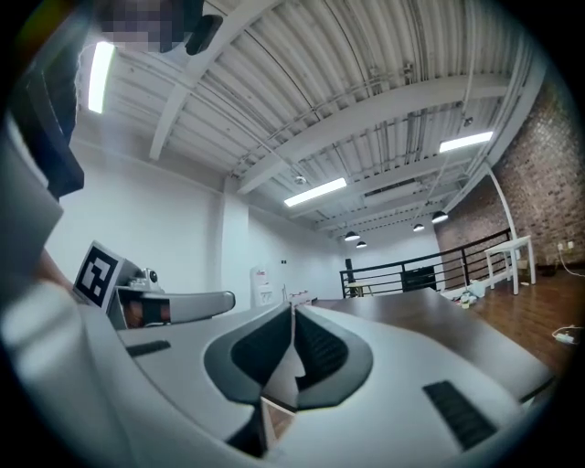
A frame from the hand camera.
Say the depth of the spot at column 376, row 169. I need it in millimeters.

2786 mm

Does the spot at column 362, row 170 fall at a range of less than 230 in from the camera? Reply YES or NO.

YES

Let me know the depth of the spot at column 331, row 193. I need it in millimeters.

3591 mm

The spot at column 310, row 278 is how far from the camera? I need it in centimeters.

454.5 cm

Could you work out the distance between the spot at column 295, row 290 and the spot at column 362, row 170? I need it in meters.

3.559 m

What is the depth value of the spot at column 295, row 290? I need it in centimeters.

379.2 cm

